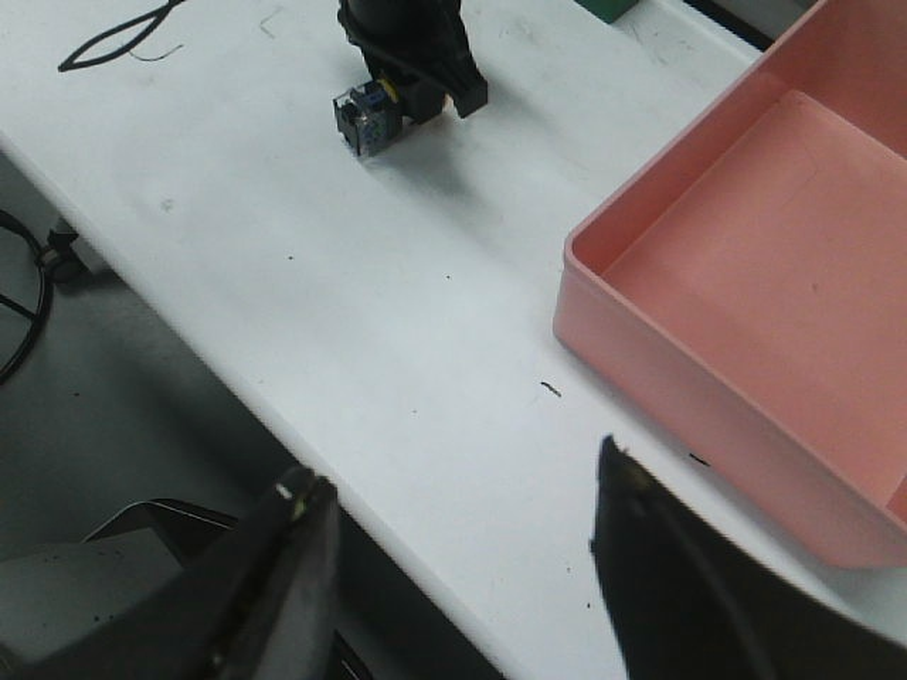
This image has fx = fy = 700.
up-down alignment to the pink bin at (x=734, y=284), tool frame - Down 7.0 centimeters
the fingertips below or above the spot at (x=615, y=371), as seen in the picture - Below
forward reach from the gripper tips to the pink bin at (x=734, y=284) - 35.5 centimeters
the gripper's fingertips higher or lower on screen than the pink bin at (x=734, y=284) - Lower
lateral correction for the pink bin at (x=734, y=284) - Right
